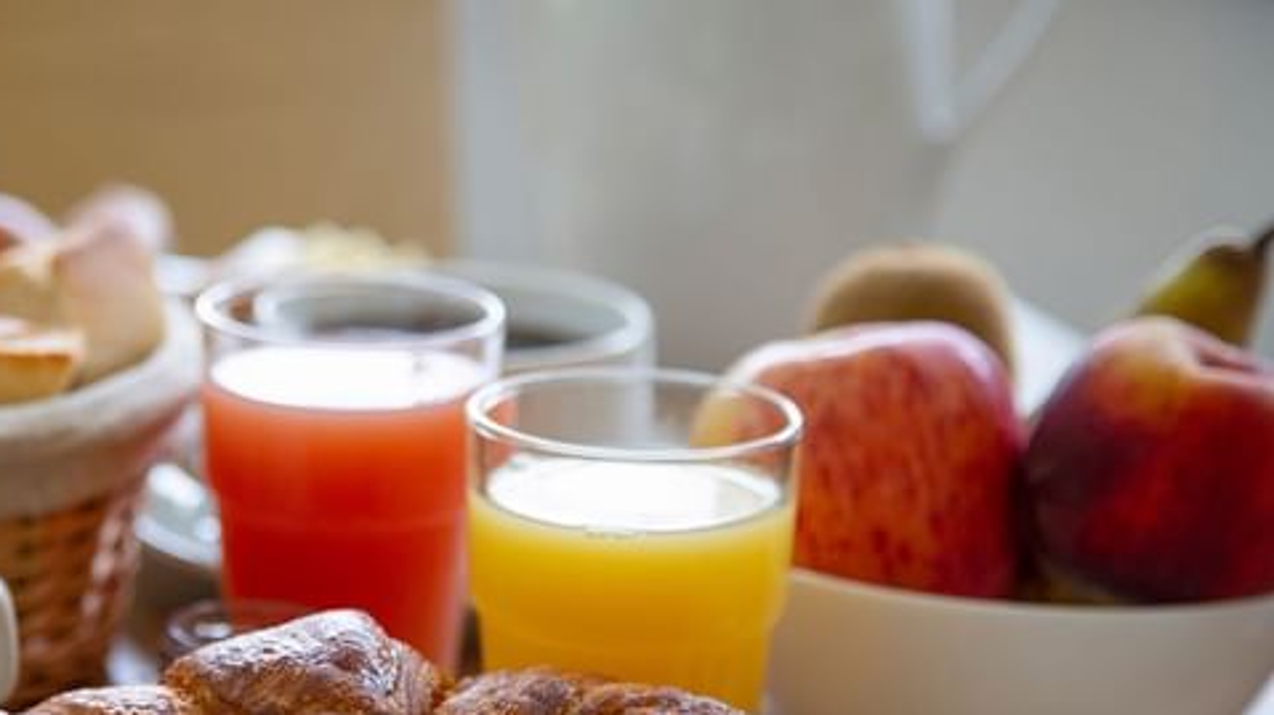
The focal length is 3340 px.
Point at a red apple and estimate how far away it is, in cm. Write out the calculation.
Location: (900, 455)
Edge pixels: (828, 333), (982, 594)
Size in the image = sqrt((982 - 828)^2 + (594 - 333)^2) = 303 px
Real size: about 6.4 cm
Distance = focal length * real size / size in the image = 3340 * 6.4 / 303 = 70.5 cm
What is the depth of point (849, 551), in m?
0.712
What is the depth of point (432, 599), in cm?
73.6
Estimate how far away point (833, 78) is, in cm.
85.9
